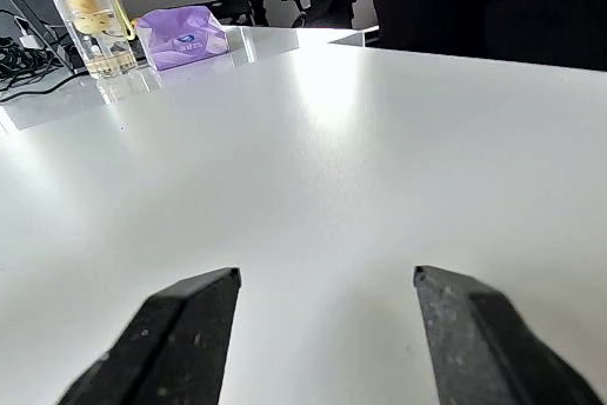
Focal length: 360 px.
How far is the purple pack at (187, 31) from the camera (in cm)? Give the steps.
Real span ≈ 11.5 cm
Opposite edges: (142, 44), (218, 24)
Span in the image = √((218 - 142)² + (44 - 24)²) = 79 px
Distance from the camera = focal length × real span / span in the image = 360 × 11.5 / 79 = 52.4 cm
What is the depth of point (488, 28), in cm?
42.9
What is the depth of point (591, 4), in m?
0.353
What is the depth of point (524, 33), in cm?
40.1
